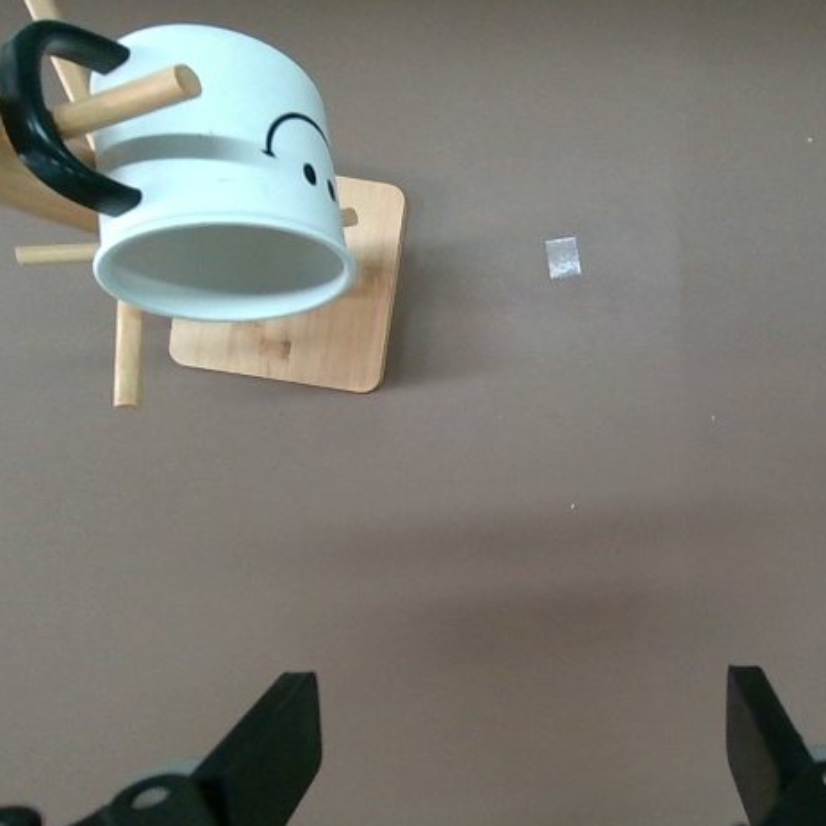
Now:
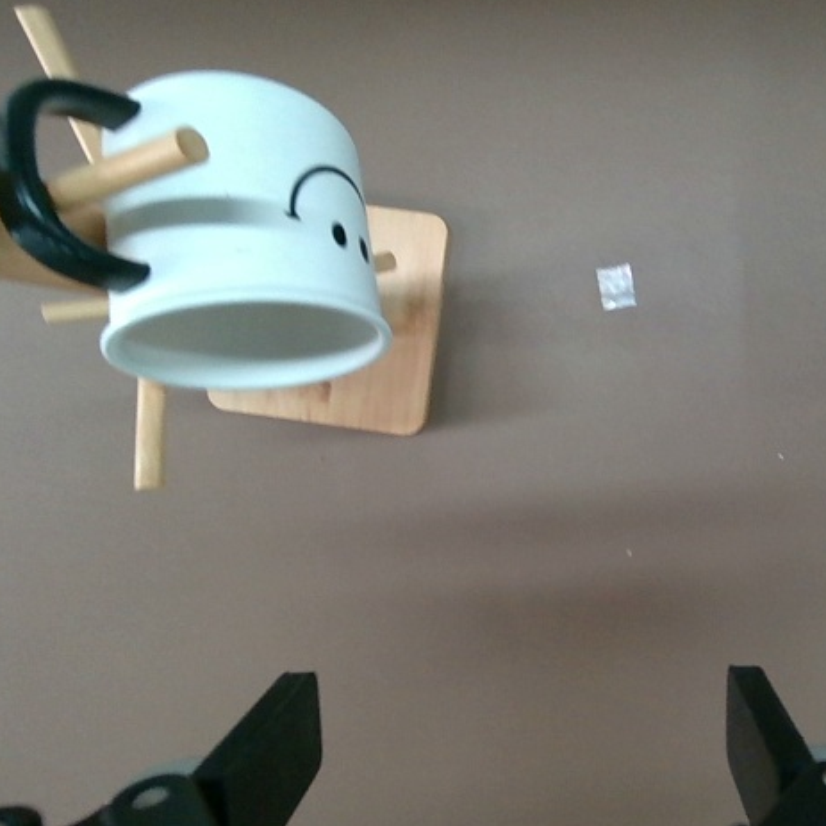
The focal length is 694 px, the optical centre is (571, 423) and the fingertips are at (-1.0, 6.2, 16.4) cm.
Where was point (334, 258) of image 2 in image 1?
[306, 194]
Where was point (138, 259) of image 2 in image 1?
[130, 185]
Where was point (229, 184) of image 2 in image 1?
[212, 123]
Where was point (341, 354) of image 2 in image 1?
[309, 289]
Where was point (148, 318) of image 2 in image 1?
[140, 237]
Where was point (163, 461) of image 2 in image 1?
[140, 385]
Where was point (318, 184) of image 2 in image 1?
[291, 129]
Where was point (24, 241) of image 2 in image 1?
[30, 163]
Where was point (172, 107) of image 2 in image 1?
[159, 53]
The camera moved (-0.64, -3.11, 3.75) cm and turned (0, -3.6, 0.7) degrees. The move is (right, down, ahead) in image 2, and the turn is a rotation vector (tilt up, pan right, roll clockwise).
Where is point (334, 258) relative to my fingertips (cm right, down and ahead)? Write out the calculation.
Match in image 1: (306, 194)
Lens distortion: small
Corrected for the turn = (306, 194) rotated by (0, 3.6, -0.7) degrees = (352, 202)
Disparity in y = 202 − 258 = -56 px
Pixels from centre = 202 − 423 = -221 px
Depth = (focal length × move down − pixels from centre × move ahead) ÷ disparity = (694 × (-3.11) − (-221) × 3.75) ÷ (-56) = (-2158.34 − (-828.75)) ÷ (-56) = -1329.59 ÷ (-56) = 23.7 cm
Right of the camera = (x − centre x) × depth ÷ focal length = (334 − 571) × 23.7 ÷ 694 = -8.1 cm
Down from the camera = (y − centre y) × depth ÷ focal length = (258 − 423) × 23.7 ÷ 694 = -5.6 cm
Offset = (right, down, depth) − fingertips = (-8.1, -5.6, 23.7) − (-1.0, 6.2, 16.4) = (-7.1, -11.8, 7.3) cm
Between the fingers? no
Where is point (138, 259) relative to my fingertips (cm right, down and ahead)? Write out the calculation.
Match in image 1: (130, 185)
Lens distortion: small
Corrected for the turn = (130, 185) rotated by (0, 3.6, -0.7) degrees = (186, 199)
Disparity in y = 199 − 259 = -60 px
Pixels from centre = 199 − 423 = -224 px
Depth = (focal length × move down − pixels from centre × move ahead) ÷ disparity = (694 × (-3.11) − (-224) × 3.75) ÷ (-60) = (-2158.34 − (-840)) ÷ (-60) = -1318.34 ÷ (-60) = 22.0 cm
Right of the camera ≈ -13.9 cm
Down from the camera ≈ -5.3 cm
Offset = (right, down, depth) − fingertips = (-13.9, -5.3, 22.0) − (-1.0, 6.2, 16.4) = (-12.9, -11.5, 5.6) cm
Between the fingers? no
